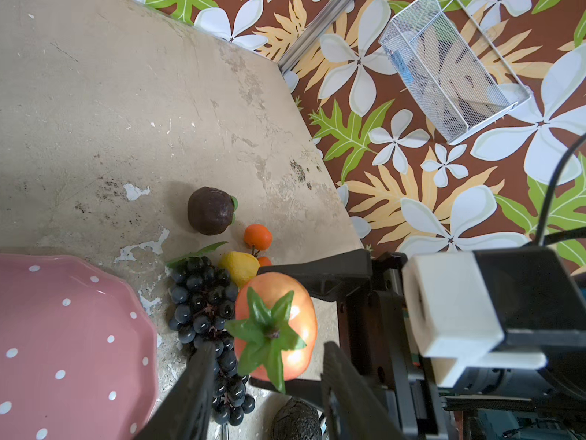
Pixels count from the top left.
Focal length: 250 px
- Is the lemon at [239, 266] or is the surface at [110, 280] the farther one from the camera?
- The lemon at [239, 266].
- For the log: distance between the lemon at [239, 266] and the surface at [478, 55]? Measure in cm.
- roughly 66.0 cm
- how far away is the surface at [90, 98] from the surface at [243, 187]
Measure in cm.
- I get 23.8 cm.
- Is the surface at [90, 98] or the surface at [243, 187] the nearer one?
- The surface at [90, 98] is closer.
